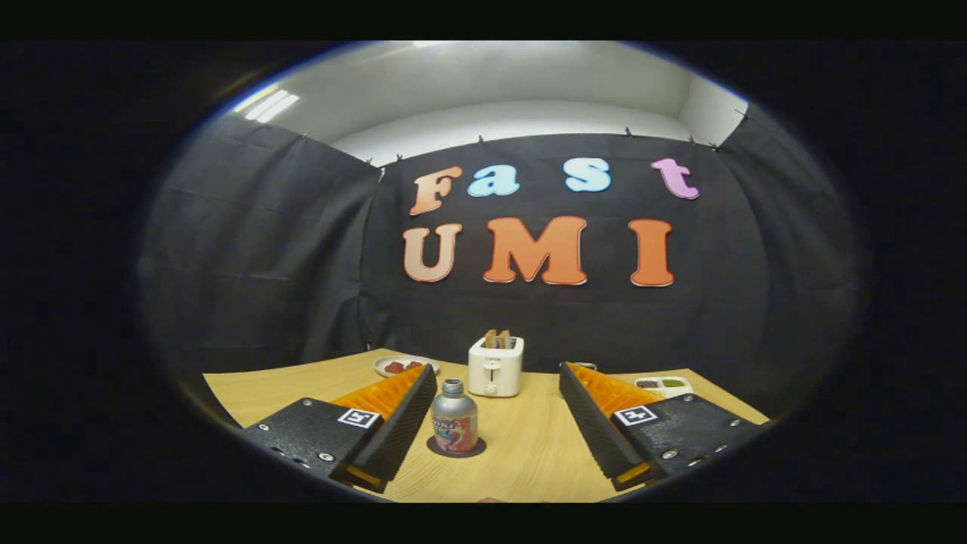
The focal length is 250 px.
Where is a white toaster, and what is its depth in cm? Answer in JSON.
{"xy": [495, 365], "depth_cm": 51.3}
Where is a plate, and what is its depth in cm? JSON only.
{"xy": [404, 360], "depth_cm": 76.5}
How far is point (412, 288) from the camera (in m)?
0.98
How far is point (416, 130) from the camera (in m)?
1.41
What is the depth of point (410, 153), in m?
1.40
